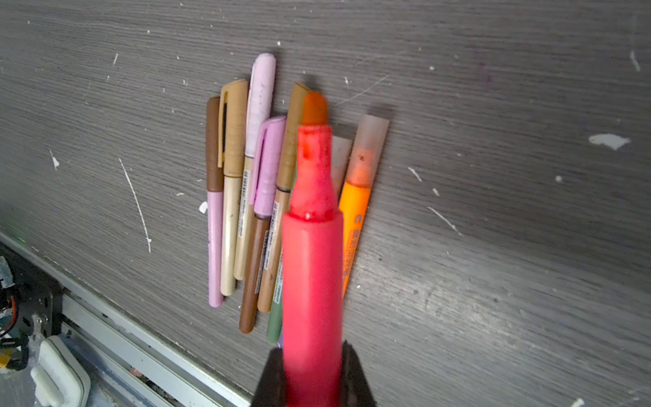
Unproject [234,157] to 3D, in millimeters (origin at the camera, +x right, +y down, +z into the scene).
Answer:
(-59, -27, 200)

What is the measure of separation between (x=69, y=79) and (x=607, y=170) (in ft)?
1.26

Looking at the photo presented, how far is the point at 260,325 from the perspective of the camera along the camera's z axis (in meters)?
0.23

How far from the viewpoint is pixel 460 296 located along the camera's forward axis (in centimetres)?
17.1

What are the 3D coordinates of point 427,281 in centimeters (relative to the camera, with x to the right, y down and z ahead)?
(5.5, 3.9, 17.7)

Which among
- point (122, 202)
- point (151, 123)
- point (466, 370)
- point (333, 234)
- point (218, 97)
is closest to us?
point (333, 234)

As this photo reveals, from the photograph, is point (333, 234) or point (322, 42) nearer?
point (333, 234)

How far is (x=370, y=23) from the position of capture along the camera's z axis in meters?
0.17

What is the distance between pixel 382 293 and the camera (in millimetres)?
188

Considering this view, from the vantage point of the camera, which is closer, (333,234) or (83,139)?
(333,234)

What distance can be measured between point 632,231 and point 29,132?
0.47 meters

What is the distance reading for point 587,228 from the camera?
146 millimetres

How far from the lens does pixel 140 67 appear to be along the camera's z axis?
235 millimetres

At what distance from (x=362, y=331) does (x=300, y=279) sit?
139mm

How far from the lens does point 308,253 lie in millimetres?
71

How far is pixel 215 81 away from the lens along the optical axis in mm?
210

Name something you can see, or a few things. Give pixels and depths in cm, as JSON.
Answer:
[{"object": "red pen", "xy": [313, 270], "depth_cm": 7.2}]

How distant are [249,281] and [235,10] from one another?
16.6 cm
